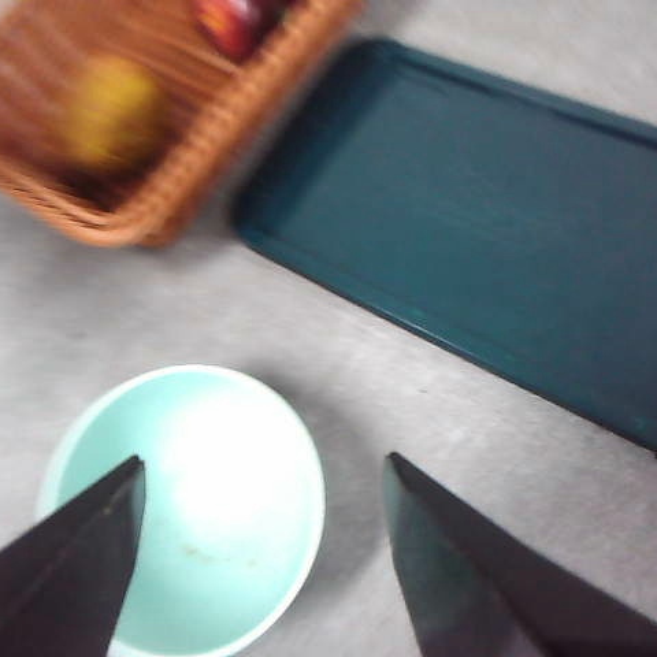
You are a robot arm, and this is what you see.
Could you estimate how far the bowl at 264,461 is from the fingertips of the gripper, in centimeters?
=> 18.9 centimeters
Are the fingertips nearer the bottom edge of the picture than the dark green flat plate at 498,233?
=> yes
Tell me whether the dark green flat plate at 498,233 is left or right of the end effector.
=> right
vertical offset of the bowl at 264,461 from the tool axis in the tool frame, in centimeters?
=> down 10.2 centimeters
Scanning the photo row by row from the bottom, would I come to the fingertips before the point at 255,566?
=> no
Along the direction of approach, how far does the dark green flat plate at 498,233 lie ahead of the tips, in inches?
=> 8.6 inches
